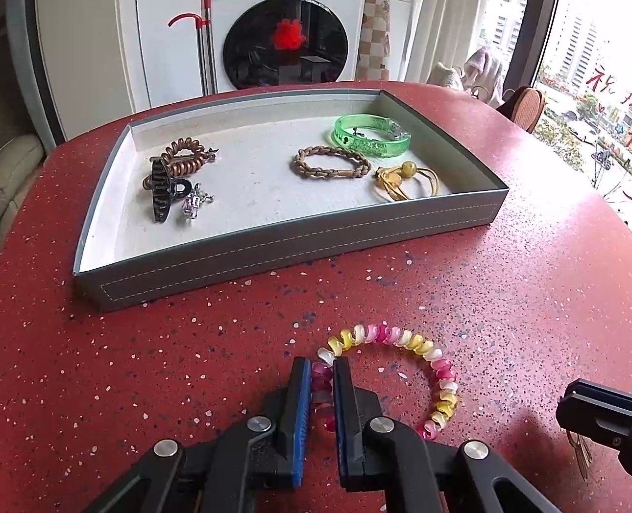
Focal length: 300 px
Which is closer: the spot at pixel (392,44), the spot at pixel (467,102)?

That would be the spot at pixel (467,102).

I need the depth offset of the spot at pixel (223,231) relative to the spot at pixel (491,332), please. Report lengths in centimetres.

The gap is 3.7 cm.

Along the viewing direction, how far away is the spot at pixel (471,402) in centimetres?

It's roughly 12.4 cm from the lens.

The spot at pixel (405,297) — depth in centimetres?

About 16.6 cm.

